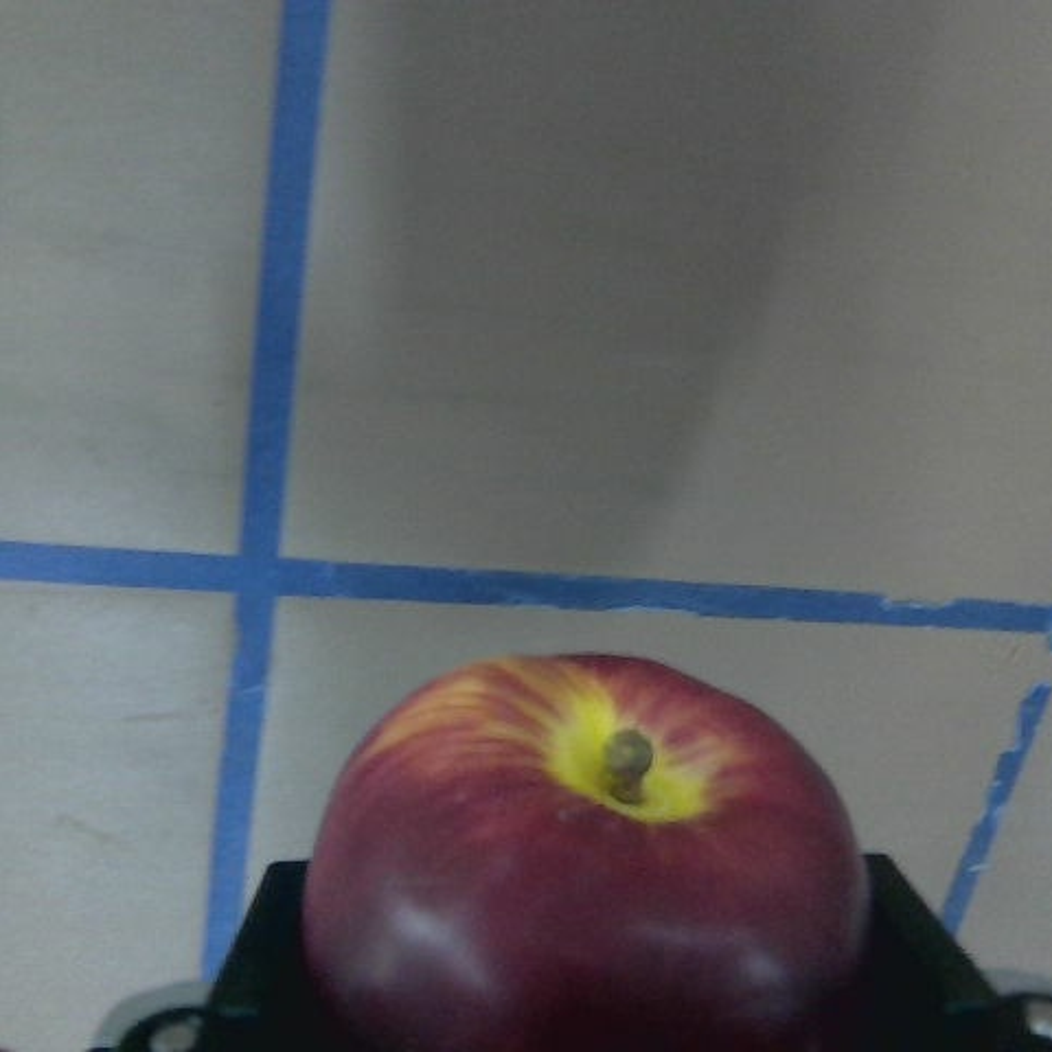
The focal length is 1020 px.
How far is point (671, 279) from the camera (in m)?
0.248
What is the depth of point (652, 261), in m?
0.246
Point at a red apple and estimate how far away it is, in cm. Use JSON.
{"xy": [584, 853], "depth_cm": 12.2}
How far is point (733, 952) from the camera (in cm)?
11.8
